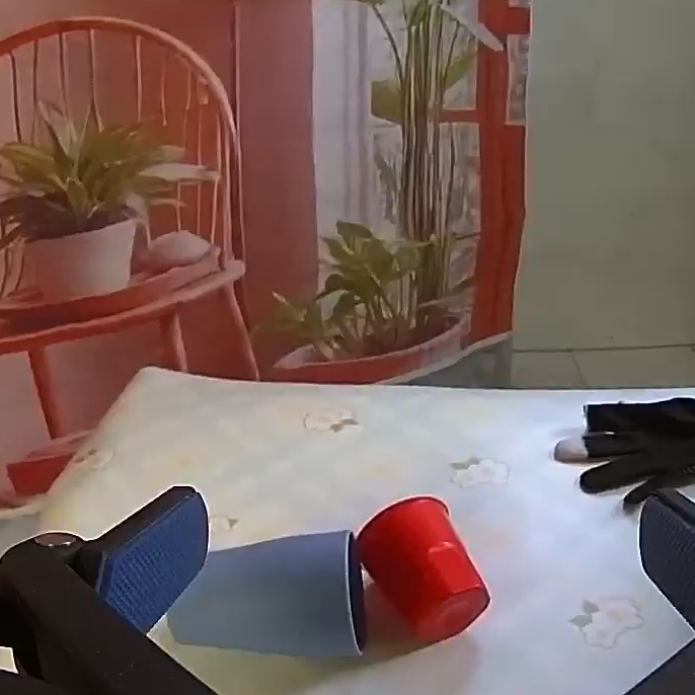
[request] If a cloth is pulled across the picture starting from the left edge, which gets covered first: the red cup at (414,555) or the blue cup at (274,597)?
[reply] the blue cup
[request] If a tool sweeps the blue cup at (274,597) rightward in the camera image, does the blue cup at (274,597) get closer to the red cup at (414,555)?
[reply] yes
